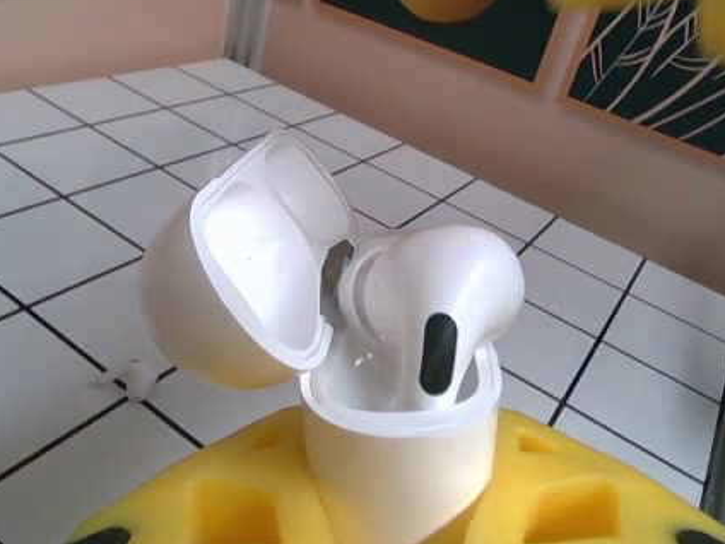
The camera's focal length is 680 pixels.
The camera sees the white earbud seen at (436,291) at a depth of 8 cm.
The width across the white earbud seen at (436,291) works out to 2 cm.
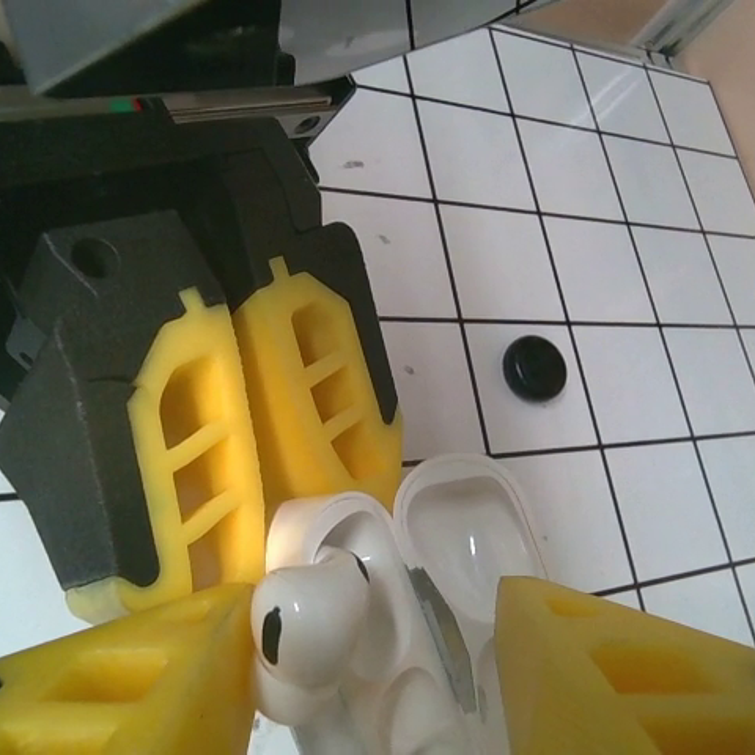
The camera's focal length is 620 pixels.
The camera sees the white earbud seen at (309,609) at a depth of 8 cm.
